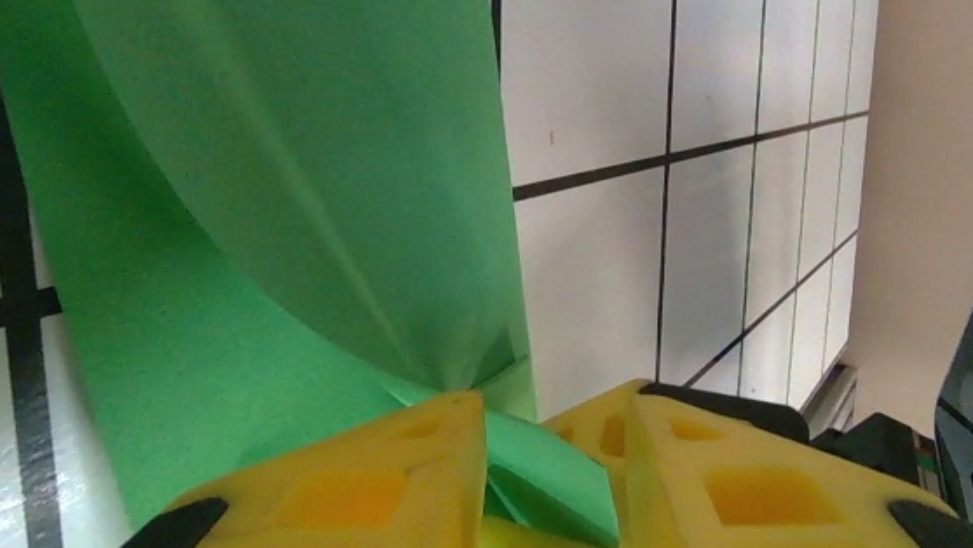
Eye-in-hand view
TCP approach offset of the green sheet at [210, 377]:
2 centimeters
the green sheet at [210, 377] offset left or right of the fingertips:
Left 6 centimeters
